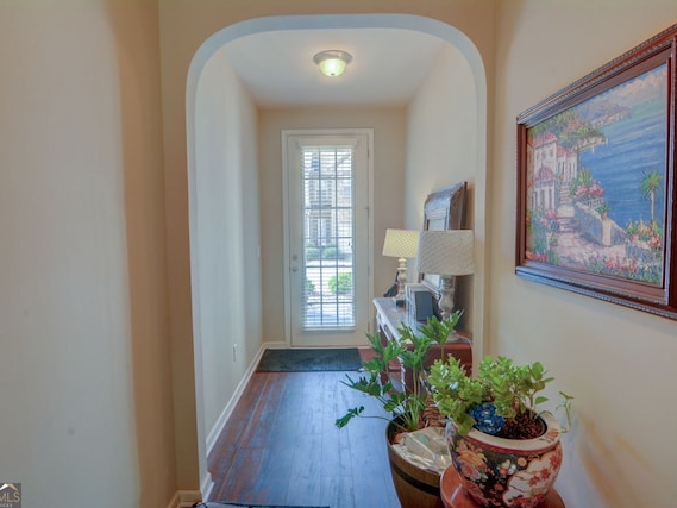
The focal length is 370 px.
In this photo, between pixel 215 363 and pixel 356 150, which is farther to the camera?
pixel 356 150

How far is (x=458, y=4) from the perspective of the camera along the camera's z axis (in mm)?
1539

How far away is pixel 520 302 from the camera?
1.37m

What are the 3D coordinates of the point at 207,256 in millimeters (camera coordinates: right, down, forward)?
(-805, 14, 2251)

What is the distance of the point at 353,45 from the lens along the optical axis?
248cm

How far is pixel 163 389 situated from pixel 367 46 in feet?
7.82

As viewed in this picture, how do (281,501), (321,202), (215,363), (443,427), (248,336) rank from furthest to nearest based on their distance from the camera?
(321,202) → (248,336) → (215,363) → (281,501) → (443,427)

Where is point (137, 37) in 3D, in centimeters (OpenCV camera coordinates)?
(-77, -83, 139)

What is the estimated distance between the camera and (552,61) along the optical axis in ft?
3.80

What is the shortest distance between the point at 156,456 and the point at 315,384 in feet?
5.66

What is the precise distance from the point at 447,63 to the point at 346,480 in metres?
2.60

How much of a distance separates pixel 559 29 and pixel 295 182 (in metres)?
2.99

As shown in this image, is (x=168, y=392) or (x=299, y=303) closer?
(x=168, y=392)

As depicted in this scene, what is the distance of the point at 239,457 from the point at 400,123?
10.9ft

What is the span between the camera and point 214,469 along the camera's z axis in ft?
6.70

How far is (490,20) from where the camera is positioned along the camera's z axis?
154cm

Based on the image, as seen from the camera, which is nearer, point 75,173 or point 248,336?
point 75,173

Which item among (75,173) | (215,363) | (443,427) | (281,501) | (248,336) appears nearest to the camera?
(75,173)

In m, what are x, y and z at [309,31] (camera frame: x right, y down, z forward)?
(-0.18, -1.36, 2.27)

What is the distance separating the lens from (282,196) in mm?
3883

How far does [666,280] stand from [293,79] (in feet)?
9.52

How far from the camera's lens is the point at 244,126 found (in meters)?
3.24

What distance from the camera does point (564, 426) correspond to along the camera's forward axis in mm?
1144
